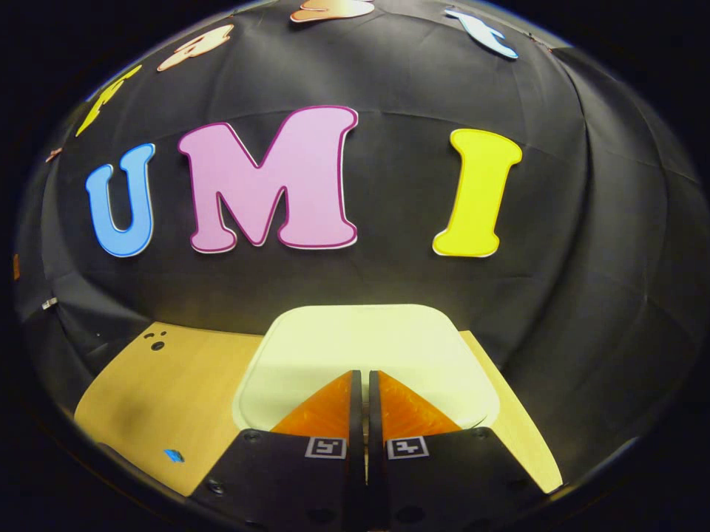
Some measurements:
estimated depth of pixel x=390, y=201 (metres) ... 0.400
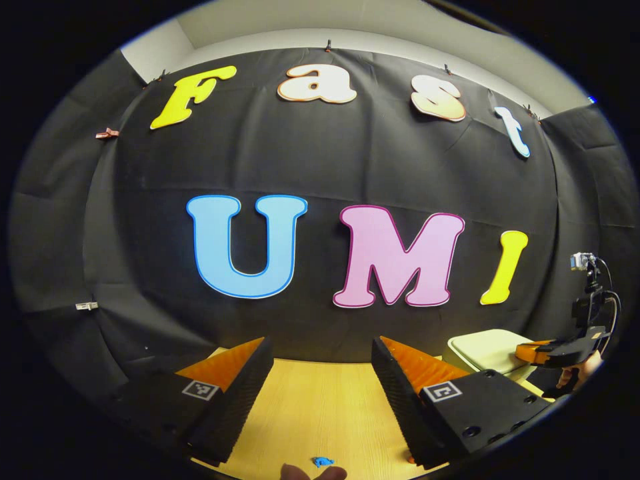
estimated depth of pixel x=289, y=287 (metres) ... 0.547
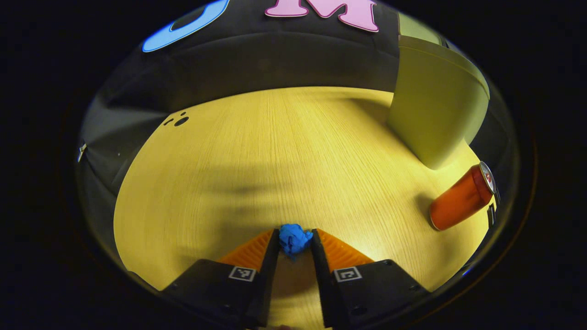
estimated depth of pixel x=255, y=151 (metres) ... 0.225
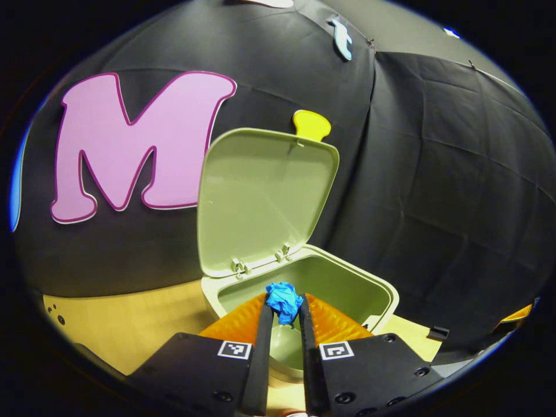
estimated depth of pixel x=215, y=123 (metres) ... 0.302
